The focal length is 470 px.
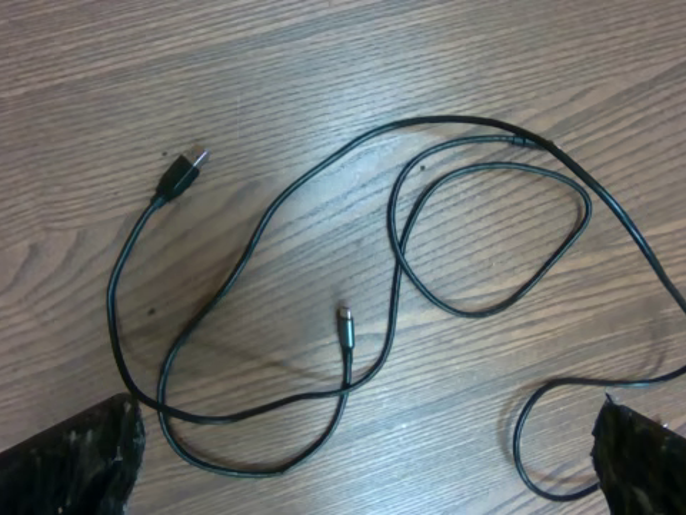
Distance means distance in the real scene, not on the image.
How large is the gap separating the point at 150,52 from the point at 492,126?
23.7 centimetres

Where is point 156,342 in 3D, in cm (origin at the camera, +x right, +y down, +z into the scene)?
(-12.7, 5.8, 32.6)

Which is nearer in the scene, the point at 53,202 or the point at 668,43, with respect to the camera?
the point at 53,202

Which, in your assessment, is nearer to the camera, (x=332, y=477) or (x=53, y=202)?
(x=53, y=202)

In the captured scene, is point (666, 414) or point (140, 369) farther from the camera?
point (666, 414)

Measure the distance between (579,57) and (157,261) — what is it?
1.101 ft

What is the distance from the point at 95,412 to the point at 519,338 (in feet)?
1.058

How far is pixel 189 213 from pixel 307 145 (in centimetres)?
9.2

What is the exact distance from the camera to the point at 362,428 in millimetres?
345

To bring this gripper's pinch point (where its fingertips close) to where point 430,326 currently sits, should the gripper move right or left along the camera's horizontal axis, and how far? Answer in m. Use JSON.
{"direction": "right", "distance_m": 0.060}

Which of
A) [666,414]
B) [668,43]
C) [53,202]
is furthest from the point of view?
[666,414]

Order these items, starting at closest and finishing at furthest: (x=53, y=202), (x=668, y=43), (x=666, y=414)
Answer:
(x=53, y=202) < (x=668, y=43) < (x=666, y=414)

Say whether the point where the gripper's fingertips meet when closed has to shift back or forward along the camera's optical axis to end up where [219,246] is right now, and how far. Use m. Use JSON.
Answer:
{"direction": "forward", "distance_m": 0.228}

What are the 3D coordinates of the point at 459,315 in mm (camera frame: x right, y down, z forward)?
(88, 43, 343)

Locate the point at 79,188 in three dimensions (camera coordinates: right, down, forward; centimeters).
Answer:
(-17.0, -4.5, 31.2)

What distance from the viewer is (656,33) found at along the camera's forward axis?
0.335 metres

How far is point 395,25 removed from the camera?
319 millimetres

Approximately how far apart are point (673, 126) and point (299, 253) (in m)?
0.306

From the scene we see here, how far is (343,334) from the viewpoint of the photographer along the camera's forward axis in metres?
0.335

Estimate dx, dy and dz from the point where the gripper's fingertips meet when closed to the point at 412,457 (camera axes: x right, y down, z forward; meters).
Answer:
(0.047, 0.119, 0.256)

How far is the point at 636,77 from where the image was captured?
337 millimetres

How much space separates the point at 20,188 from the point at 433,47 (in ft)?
0.946

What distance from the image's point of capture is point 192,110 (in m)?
0.313

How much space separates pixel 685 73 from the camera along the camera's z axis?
340 millimetres

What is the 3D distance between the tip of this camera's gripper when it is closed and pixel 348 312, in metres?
0.240

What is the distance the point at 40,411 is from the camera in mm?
324

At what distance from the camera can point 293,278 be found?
330 millimetres
